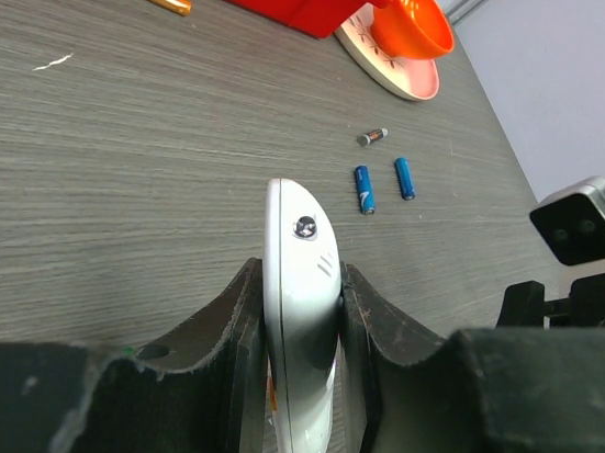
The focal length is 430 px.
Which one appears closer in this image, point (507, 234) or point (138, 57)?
point (138, 57)

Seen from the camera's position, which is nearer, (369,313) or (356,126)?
(369,313)

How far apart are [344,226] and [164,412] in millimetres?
275

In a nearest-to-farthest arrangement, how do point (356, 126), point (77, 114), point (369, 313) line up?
point (369, 313) < point (77, 114) < point (356, 126)

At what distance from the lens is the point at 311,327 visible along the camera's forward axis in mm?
108

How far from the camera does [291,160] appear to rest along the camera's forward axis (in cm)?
31.2

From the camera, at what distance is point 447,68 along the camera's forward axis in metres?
0.64

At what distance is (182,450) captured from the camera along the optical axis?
5.7 centimetres

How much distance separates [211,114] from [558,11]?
0.67m

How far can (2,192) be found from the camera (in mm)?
181

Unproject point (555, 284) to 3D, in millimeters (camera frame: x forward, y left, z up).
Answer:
(568, -341, -79)

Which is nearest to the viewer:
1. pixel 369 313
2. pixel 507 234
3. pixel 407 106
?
pixel 369 313

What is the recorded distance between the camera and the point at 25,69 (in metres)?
0.21

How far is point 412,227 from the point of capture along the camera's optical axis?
384 mm

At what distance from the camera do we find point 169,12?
29.1 cm

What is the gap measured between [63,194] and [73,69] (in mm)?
75

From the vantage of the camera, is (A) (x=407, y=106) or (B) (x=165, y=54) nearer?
(B) (x=165, y=54)

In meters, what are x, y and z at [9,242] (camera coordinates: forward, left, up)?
(0.174, 0.118, -0.007)

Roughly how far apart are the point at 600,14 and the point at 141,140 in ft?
2.35

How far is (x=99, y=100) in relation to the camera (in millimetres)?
228

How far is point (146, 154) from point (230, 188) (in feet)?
0.17

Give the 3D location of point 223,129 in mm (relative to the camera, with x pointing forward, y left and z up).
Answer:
(279, 51, 62)
